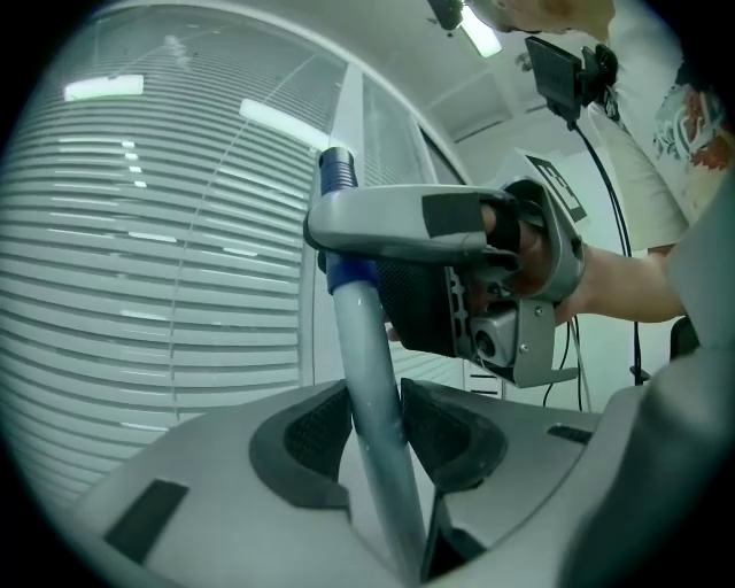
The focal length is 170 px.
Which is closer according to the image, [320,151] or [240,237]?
[240,237]

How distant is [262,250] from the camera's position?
200mm

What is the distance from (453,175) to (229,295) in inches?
68.04

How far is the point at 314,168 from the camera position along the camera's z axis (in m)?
0.274

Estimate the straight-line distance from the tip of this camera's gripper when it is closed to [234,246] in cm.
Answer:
22.2

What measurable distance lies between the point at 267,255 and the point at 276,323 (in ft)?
0.293

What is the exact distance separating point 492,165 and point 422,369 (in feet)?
8.352

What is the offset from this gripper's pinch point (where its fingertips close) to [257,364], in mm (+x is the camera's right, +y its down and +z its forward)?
(-144, 30, 64)

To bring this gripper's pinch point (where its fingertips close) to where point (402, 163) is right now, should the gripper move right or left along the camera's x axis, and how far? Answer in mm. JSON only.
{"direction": "right", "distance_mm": 95}

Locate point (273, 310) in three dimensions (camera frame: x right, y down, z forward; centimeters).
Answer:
(-12.5, 2.0, 19.9)

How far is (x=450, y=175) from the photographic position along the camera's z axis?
49.27 inches

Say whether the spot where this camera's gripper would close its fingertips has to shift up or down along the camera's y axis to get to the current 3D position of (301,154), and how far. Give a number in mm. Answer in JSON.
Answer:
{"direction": "up", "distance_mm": 317}

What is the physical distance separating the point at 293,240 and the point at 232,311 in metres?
0.126

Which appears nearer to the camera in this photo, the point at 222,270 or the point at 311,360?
the point at 222,270

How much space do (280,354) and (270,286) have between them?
3.40 inches

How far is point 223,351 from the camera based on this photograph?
15.1cm

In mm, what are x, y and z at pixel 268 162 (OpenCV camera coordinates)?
(-172, -216, 216)

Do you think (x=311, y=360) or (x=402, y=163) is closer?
(x=311, y=360)

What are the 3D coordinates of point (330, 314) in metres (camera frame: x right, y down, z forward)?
(-0.062, 0.028, 0.241)

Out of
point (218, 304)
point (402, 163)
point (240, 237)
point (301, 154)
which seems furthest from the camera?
point (402, 163)

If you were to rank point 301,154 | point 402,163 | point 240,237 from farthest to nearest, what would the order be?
point 402,163 → point 301,154 → point 240,237

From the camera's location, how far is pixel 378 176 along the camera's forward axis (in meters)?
0.402

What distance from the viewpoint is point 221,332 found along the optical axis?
153mm

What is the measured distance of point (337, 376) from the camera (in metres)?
0.227

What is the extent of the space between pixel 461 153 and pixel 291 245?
9.539ft

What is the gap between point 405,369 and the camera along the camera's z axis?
1.115 ft

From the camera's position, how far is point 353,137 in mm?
359
